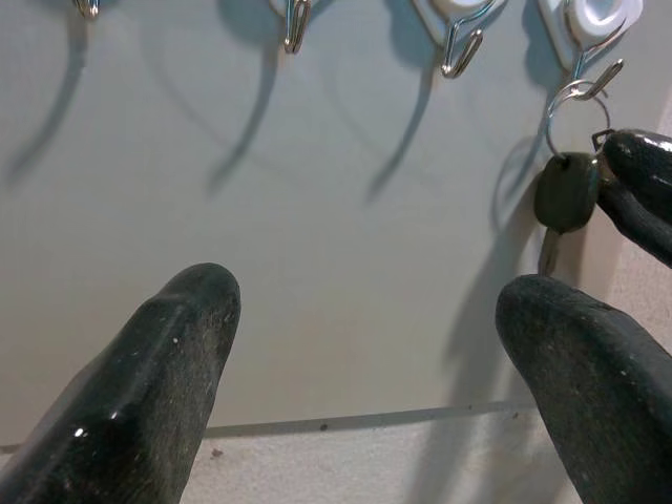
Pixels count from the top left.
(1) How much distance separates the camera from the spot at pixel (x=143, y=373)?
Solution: 60 millimeters
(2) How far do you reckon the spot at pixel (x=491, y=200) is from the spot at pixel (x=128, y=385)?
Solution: 181 millimeters
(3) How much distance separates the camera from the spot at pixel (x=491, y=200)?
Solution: 203 millimeters
